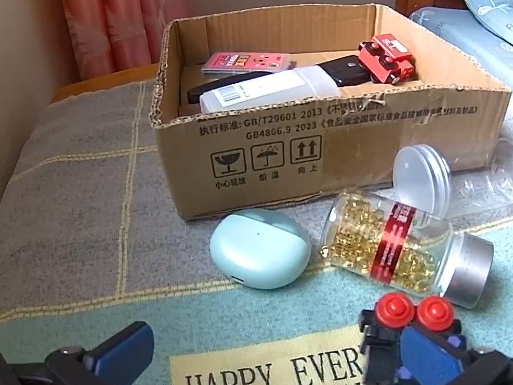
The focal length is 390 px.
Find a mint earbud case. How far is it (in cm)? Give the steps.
Location: (260, 254)
Opposite edges: (217, 226), (305, 270)
Span in pixels = sqrt((305 - 217)**2 + (270 - 226)**2) = 98 px
Actual span ~ 5.8 cm
Depth = focal length * actual span / span in pixels = 390 * 5.8 / 98 = 23.1 cm
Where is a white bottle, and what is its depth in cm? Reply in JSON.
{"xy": [266, 92], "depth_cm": 22.5}
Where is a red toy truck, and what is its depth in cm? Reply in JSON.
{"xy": [385, 58], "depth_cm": 33.2}
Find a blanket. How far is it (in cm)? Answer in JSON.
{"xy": [73, 207], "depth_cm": 26.9}
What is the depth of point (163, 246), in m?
0.244
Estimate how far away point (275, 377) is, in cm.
18.6
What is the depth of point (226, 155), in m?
0.224
